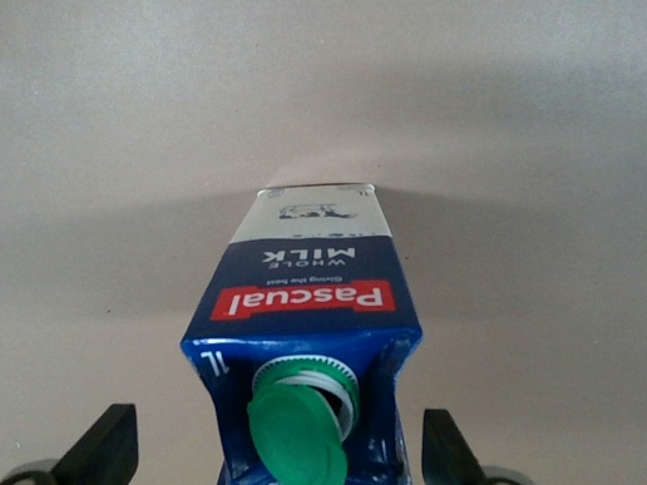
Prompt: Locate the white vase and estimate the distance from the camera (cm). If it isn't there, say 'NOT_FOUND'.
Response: NOT_FOUND

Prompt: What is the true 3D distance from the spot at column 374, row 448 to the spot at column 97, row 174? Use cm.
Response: ~25.8 cm.

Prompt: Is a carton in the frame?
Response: Yes.

